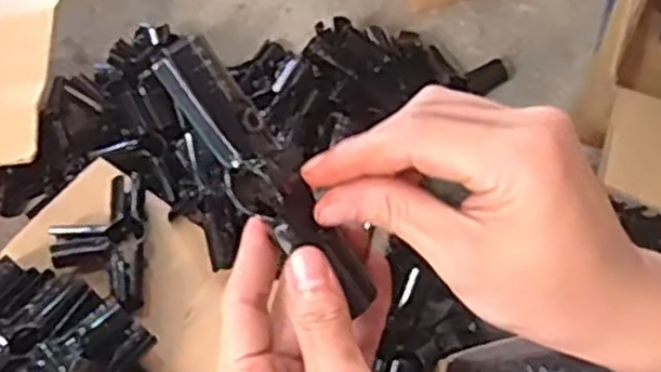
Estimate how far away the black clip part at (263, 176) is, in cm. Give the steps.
Opposite edges: (162, 40), (357, 317)
Physical size ≈ 13.8 cm
Size in pixels = √((357 - 162)² + (317 - 40)²) = 339 px
Focal length ≈ 820 px
Distance from the camera = focal length · physical size / size in pixels = 820 · 13.8 / 339 = 33.4 cm
